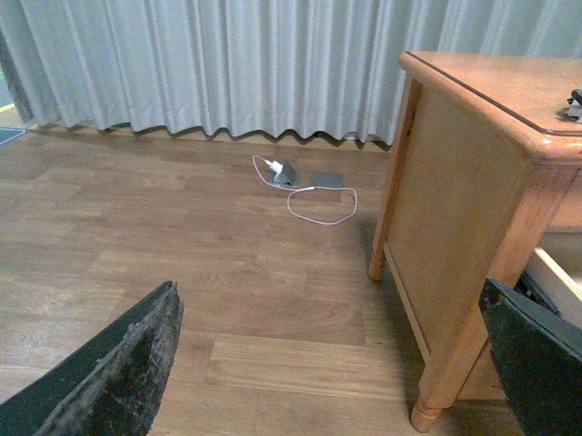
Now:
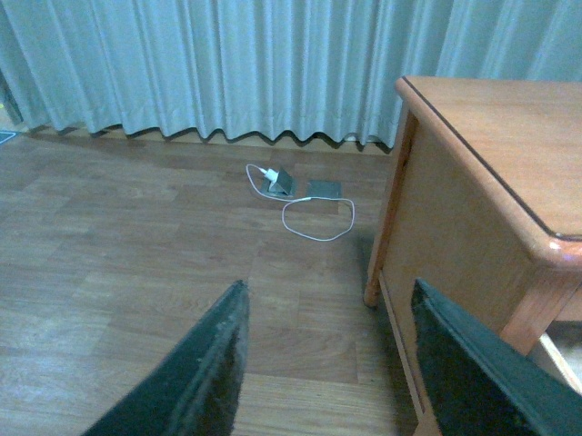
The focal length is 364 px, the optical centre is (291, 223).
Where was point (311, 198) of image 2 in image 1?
[315, 188]
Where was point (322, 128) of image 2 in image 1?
[323, 126]
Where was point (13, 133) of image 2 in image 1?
[22, 130]
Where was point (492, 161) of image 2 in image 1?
[490, 95]
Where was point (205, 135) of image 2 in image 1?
[210, 133]
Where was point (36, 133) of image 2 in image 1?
[46, 130]
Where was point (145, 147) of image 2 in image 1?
[152, 143]
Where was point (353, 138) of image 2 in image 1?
[352, 137]
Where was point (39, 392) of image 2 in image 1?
[60, 352]
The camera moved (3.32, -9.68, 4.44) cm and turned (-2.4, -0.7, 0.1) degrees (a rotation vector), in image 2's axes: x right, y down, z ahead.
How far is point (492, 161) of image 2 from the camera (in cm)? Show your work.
Match in image 1: (490, 95)
Lens distortion: small
Without the rotation = (490, 95) rotated by (2.4, 0.7, -0.1) degrees = (499, 76)
Parallax in y = 76 − 161 = -85 px
Pixels from centre = 76 − 223 = -147 px
Depth = (focal length × move down − pixels from centre × move ahead) ÷ parallax = (364 × (-9.68) − (-147) × 4.44) ÷ (-85) = (-3523.52 − (-652.68)) ÷ (-85) = -2870.84 ÷ (-85) = 33.8 cm
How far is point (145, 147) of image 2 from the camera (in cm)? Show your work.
Match in image 1: (152, 143)
Lens distortion: small
Without the rotation = (152, 143) rotated by (2.4, 0.7, -0.1) degrees = (156, 128)
Parallax in y = 128 − 147 = -19 px
Pixels from centre = 128 − 223 = -95 px
Depth = (focal length × move down − pixels from centre × move ahead) ÷ parallax = (364 × (-9.68) − (-95) × 4.44) ÷ (-19) = (-3523.52 − (-421.8)) ÷ (-19) = -3101.72 ÷ (-19) = 163.2 cm
